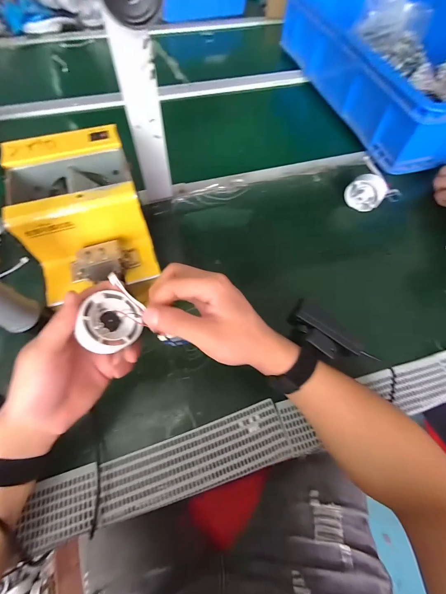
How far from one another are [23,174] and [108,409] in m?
0.27

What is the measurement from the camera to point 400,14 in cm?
56.5

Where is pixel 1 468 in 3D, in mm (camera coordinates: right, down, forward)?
(-190, 148, 229)

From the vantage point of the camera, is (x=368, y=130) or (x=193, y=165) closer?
(x=368, y=130)

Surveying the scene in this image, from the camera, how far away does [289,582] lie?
1.200 feet

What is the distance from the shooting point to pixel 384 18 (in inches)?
22.78

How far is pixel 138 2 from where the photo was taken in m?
0.23

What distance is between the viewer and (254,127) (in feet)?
2.27

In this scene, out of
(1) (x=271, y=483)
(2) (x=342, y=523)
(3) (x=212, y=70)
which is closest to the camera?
(2) (x=342, y=523)

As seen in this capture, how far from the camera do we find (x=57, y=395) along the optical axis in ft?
0.74

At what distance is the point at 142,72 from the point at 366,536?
715 millimetres

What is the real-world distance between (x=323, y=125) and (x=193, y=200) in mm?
439

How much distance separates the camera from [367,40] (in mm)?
613

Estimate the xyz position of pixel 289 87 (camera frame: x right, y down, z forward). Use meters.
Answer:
(0.169, -0.529, 0.674)

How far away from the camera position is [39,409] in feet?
0.72

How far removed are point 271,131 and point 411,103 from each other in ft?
1.13

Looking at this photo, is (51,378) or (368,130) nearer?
(51,378)

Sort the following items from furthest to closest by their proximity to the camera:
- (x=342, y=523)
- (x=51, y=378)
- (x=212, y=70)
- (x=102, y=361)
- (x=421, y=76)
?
(x=212, y=70) > (x=421, y=76) > (x=342, y=523) > (x=102, y=361) > (x=51, y=378)

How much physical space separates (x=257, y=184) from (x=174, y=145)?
1.246 ft

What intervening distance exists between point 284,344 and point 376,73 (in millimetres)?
531

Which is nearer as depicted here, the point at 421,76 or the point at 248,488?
the point at 248,488

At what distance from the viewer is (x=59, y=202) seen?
0.25m

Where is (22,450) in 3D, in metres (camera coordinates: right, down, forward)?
(-0.170, 0.130, 0.226)
